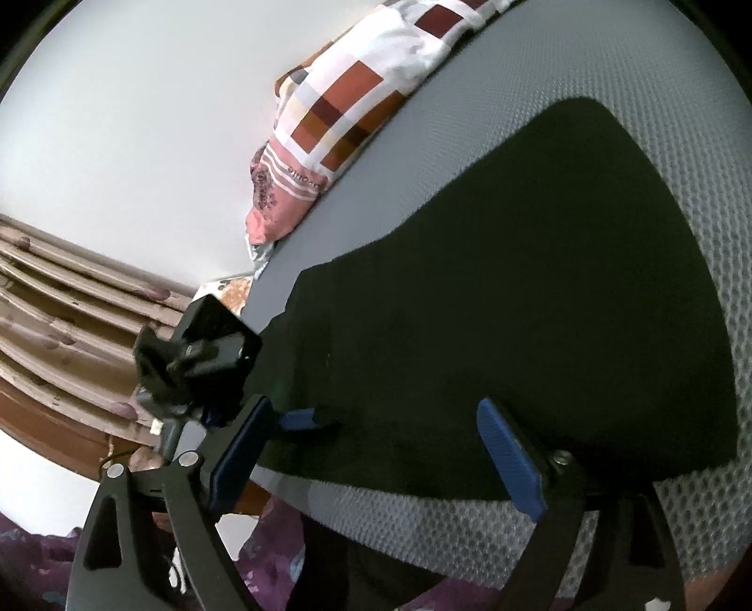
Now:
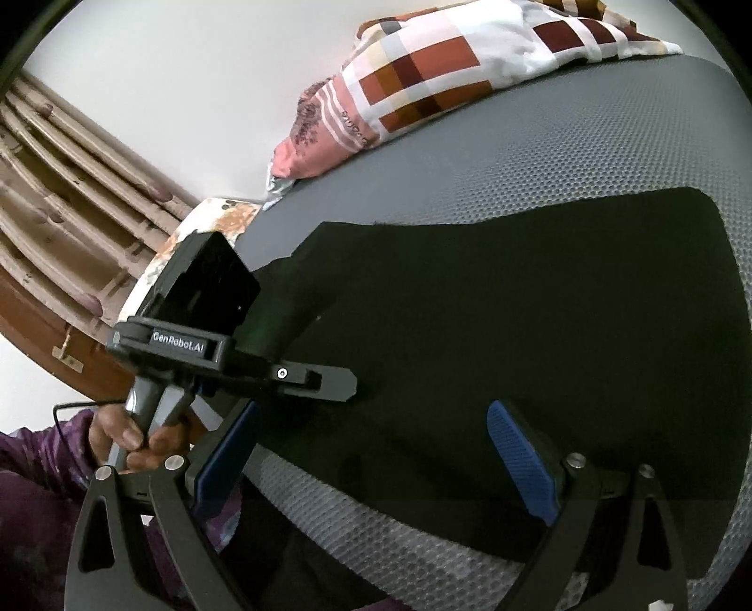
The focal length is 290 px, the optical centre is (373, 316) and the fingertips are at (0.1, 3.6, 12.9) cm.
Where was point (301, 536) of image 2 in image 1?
[356, 549]
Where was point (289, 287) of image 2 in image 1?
[290, 339]
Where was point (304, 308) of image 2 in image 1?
[309, 354]
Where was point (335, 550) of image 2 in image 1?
[389, 549]
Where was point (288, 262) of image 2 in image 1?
[284, 316]
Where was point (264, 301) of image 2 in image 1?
[275, 358]
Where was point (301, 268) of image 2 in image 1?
[295, 318]
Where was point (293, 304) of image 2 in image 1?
[295, 352]
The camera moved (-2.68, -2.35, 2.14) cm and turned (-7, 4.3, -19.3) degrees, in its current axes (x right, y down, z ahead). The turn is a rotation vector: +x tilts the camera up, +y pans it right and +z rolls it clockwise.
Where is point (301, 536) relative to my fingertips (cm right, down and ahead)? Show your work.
Match in image 1: (356, 549)
Lens distortion: too large to triangulate
Depth ≈ 14.9 cm
Right of the camera ≈ -4.8 cm
Down from the camera ≈ 14.8 cm
Offset = (right, down, depth) − fingertips = (-4.8, 14.8, 14.9) − (0.1, 3.6, 12.9) = (-4.9, 11.2, 2.0) cm
Between the fingers? no
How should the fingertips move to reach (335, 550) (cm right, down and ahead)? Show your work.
Match in image 1: (389, 549)
Lens distortion: too large to triangulate
Depth ≈ 13.0 cm
Right of the camera ≈ -2.2 cm
Down from the camera ≈ 14.0 cm
Offset = (right, down, depth) − fingertips = (-2.2, 14.0, 13.0) − (0.1, 3.6, 12.9) = (-2.3, 10.4, 0.1) cm
Between the fingers? no
